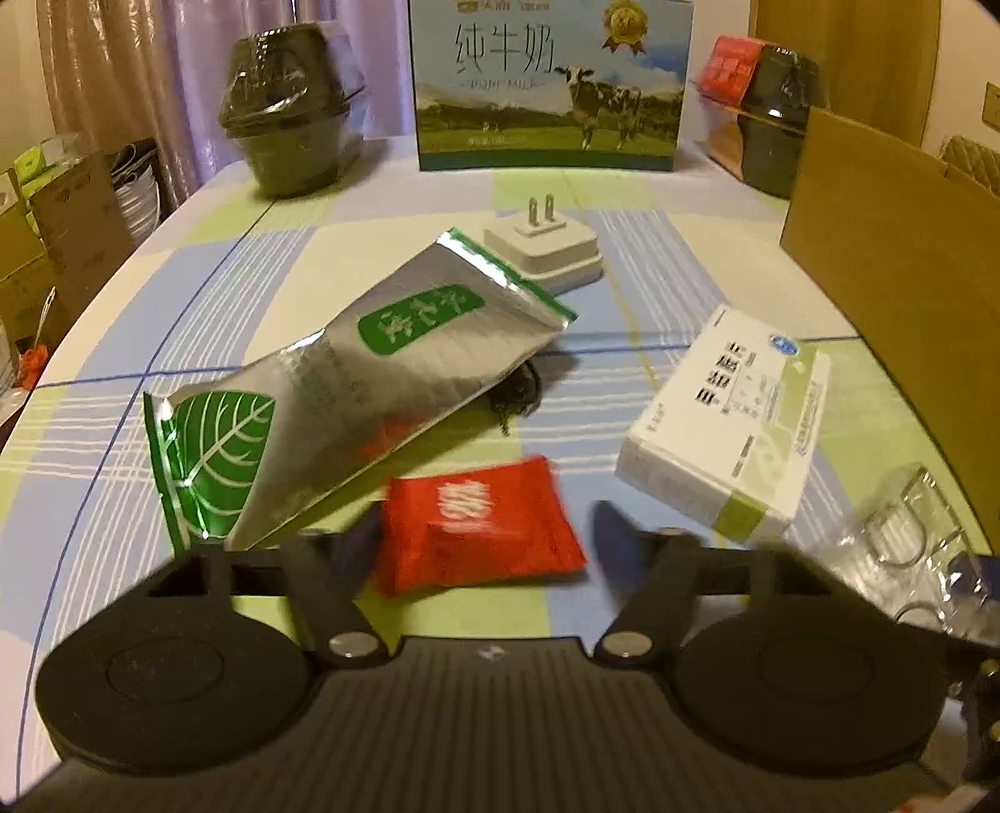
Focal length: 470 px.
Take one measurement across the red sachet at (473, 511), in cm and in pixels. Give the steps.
Physical size: about 3.7 cm
Edge pixels: (468, 471), (482, 583)
Size in the image = sqrt((482 - 468)^2 + (583 - 471)^2) = 113 px
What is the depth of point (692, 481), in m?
0.151
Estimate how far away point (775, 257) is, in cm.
31.1
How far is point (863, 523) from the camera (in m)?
0.150
